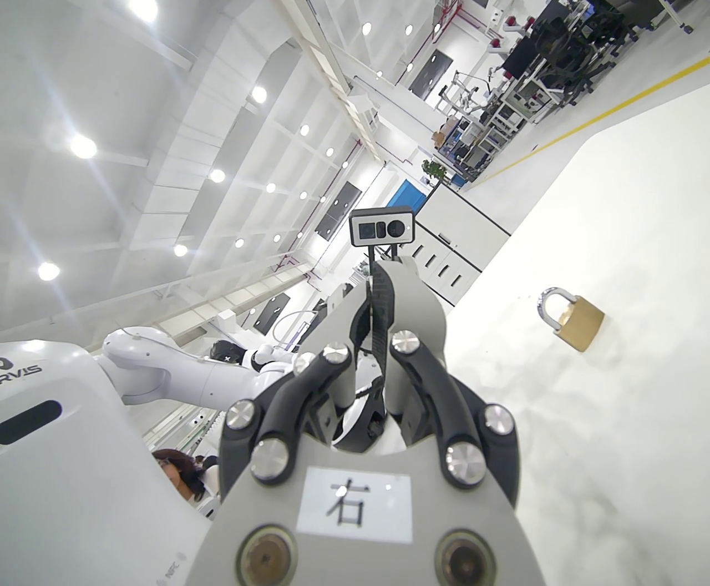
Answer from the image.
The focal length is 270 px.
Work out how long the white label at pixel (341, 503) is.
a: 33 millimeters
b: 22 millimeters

b

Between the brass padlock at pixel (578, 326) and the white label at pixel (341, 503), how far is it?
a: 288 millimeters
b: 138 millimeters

a

